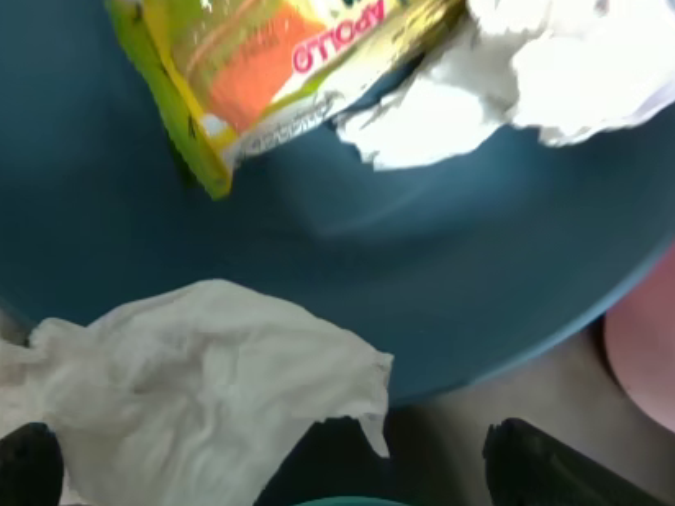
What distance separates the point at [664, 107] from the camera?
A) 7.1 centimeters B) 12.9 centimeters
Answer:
B
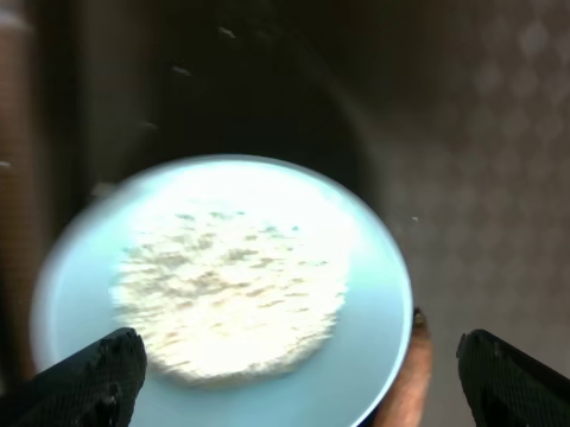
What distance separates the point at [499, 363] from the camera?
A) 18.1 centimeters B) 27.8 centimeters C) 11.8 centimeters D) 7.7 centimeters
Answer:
D
